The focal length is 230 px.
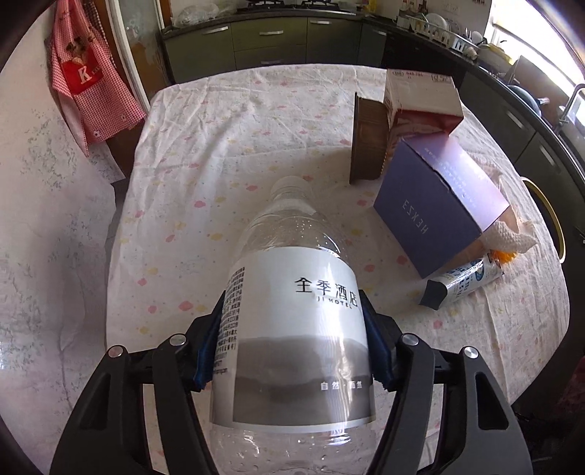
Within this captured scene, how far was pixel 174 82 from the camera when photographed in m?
1.027

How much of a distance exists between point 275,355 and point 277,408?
18 millimetres

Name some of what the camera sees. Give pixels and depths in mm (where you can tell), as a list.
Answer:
- small tube [463,281]: 119 mm
- brown tray [368,143]: 152 mm
- purple box [439,208]: 116 mm
- cloth-covered table [227,154]: 220 mm
- clear water bottle [293,329]

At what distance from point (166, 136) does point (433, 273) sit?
1.108ft

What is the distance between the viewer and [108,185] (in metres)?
0.784

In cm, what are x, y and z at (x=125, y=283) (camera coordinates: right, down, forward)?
(-14.1, 3.7, 15.3)

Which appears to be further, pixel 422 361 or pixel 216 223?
pixel 216 223

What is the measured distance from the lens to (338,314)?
0.074 m

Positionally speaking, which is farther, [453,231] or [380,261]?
[380,261]

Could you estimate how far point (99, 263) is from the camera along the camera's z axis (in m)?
0.640

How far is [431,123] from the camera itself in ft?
0.397

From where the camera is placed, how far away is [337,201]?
0.190 meters

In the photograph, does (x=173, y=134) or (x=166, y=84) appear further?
(x=166, y=84)

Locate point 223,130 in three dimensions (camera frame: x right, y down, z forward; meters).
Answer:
(-0.080, -0.134, 0.241)

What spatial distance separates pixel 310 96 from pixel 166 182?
237 millimetres

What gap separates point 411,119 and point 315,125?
145 mm

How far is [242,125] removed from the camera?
0.806ft

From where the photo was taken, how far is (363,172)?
0.182 metres
